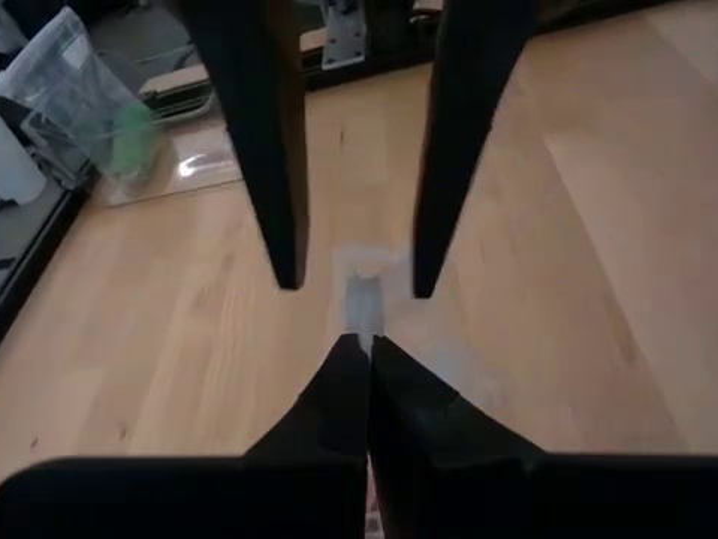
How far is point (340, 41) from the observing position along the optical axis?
0.578 m

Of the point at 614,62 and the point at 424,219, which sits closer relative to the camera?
the point at 424,219

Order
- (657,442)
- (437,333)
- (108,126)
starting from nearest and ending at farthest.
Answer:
(657,442) < (437,333) < (108,126)

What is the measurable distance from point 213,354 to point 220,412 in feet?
0.156

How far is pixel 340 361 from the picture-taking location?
0.088m

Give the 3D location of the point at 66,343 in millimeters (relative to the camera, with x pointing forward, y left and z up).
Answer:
(373, 238, -60)

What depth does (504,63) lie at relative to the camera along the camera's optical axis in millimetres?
90

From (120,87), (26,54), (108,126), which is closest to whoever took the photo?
(26,54)

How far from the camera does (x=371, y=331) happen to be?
0.309m

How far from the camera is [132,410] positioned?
0.314 m

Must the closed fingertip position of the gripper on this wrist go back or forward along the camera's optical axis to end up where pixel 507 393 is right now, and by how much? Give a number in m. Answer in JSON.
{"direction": "forward", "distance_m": 0.158}

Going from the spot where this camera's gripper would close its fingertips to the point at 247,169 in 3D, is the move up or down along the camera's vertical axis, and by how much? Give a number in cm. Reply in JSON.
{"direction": "up", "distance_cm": 4.1}

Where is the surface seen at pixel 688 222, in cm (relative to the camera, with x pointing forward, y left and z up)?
(31.7, -20.5, 2.9)

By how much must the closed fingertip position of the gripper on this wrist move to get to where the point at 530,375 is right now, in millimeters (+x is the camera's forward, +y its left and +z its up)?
(162, -92, -38)

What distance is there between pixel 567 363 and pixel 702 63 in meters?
0.318

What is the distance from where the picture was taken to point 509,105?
0.448 m

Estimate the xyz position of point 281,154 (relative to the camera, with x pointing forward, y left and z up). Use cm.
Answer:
(9.8, 1.6, 2.3)

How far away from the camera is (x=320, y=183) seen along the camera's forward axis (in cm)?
43.7

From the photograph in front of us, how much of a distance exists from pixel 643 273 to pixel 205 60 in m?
0.290

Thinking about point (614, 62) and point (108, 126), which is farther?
point (108, 126)

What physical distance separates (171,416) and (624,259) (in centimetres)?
30.2

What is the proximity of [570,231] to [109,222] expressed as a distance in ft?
1.391

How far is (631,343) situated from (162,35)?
3648 mm

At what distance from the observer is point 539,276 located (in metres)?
0.315

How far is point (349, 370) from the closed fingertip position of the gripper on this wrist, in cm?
2.6

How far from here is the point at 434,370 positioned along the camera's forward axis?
11.28 inches

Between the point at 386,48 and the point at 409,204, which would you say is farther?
the point at 386,48
